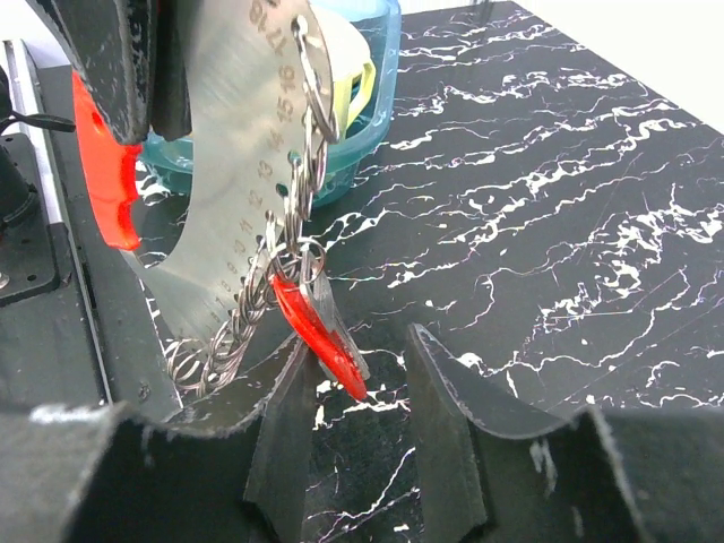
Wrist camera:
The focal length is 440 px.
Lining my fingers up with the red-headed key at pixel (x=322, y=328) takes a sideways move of 11 mm left.
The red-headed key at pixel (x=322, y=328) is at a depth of 132 mm.
